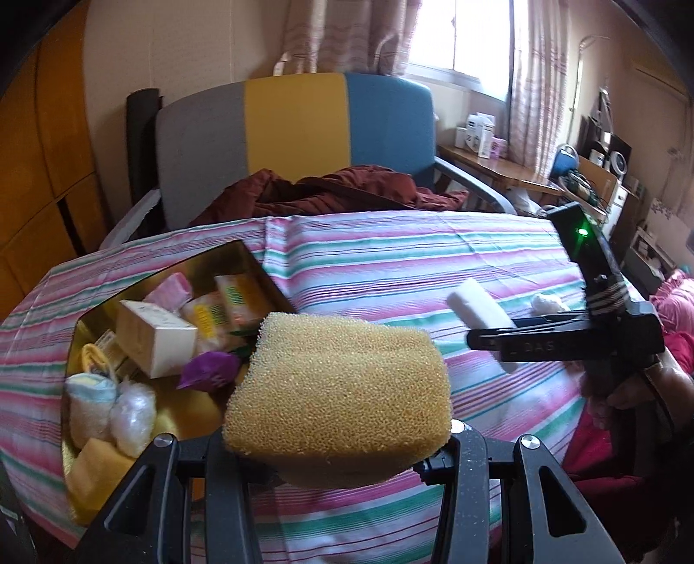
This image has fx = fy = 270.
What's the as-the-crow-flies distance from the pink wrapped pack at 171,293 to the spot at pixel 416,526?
0.339 meters
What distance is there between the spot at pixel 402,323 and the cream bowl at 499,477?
not in view
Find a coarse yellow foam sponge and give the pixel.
338,386
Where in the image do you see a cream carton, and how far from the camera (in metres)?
154,341, 0.187 meters
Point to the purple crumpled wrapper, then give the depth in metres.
208,371, 0.191 meters
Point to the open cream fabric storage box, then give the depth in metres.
open cream fabric storage box not found
